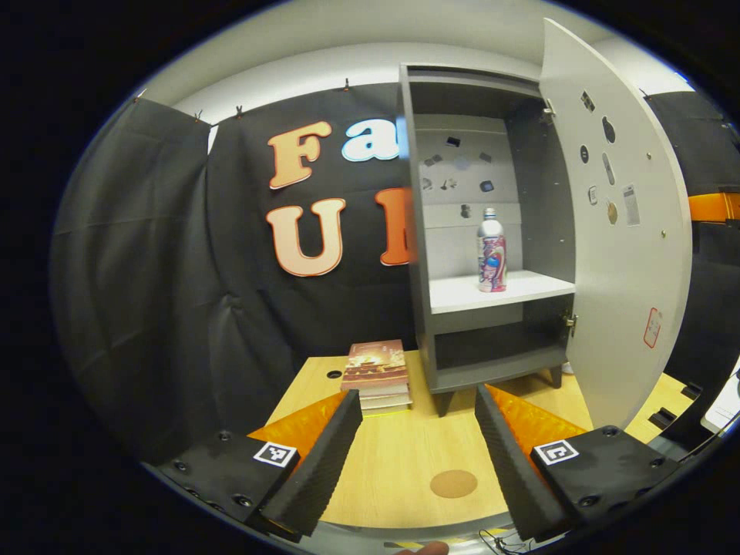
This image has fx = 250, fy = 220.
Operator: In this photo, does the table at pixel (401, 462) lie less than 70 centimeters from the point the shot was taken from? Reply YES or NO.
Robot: YES
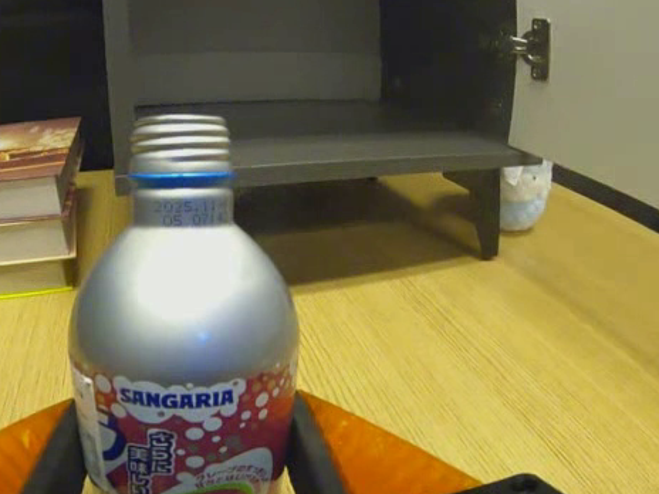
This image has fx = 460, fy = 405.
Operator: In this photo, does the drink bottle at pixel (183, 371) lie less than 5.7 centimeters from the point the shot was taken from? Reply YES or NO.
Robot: NO
